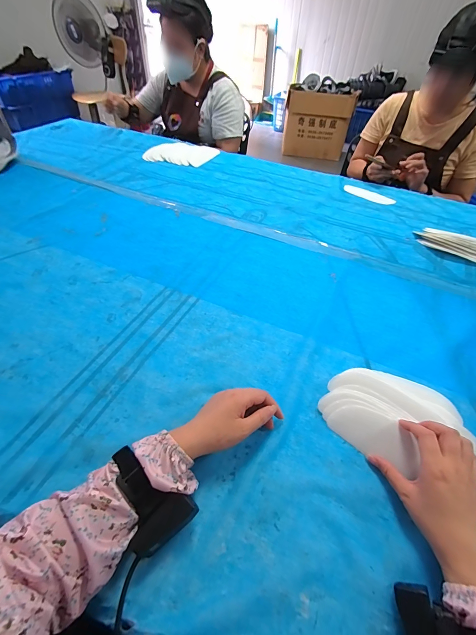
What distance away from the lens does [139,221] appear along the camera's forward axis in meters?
0.791

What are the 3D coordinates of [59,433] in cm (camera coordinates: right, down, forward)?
(-24.7, 16.0, 40.9)

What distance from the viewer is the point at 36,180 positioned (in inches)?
37.48

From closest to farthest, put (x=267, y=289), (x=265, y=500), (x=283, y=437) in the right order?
(x=265, y=500)
(x=283, y=437)
(x=267, y=289)

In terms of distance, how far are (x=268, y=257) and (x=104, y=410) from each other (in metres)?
0.464

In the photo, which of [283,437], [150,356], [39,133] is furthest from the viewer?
[39,133]

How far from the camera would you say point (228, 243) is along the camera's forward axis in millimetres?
731

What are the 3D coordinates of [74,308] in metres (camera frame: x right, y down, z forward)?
(-0.315, -0.018, 0.573)

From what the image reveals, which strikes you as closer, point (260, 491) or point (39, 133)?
point (260, 491)

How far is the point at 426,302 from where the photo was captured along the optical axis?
611 millimetres

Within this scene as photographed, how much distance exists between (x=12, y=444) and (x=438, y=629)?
509 millimetres

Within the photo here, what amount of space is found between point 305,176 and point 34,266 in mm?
873

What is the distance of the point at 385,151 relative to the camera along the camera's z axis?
1.136 metres

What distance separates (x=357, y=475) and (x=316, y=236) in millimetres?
561

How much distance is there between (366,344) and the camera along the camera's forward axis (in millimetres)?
530

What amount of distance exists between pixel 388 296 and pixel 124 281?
554mm

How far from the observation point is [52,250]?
2.289 ft

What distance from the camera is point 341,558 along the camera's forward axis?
32.3 centimetres

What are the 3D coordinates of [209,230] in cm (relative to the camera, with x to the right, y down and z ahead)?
(-7.4, -22.6, 77.2)

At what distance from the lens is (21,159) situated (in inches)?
42.02

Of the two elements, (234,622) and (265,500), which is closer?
(234,622)

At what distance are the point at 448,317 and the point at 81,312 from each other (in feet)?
2.326

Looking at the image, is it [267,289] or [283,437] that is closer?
[283,437]
